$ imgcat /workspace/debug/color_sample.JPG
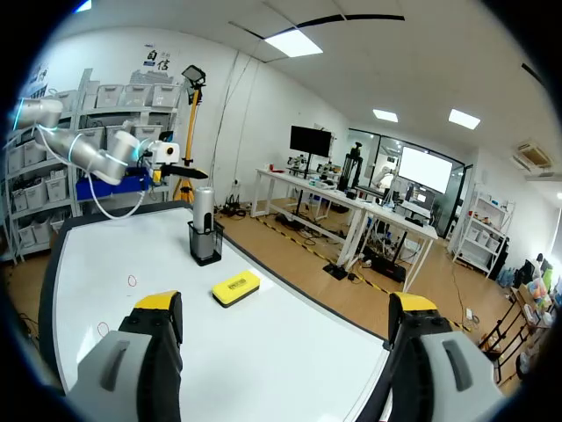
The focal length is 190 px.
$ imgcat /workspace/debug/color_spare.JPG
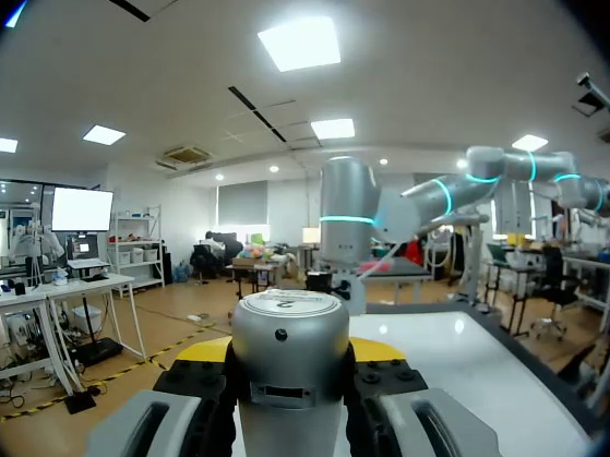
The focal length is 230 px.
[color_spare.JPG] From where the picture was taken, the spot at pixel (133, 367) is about 1.23 m away.
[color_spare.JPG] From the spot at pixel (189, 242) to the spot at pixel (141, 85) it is 4.18 m.
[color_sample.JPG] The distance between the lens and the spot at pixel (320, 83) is 3.04 m.
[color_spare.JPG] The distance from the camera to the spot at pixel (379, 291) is 3.67 m.
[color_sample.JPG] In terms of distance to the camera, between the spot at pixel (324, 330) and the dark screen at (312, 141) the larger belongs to the dark screen at (312, 141).
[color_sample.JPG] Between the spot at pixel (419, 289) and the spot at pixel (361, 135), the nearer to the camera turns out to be the spot at pixel (419, 289).
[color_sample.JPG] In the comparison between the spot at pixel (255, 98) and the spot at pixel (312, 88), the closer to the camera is the spot at pixel (255, 98).
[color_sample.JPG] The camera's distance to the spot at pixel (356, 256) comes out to 2.15 m.
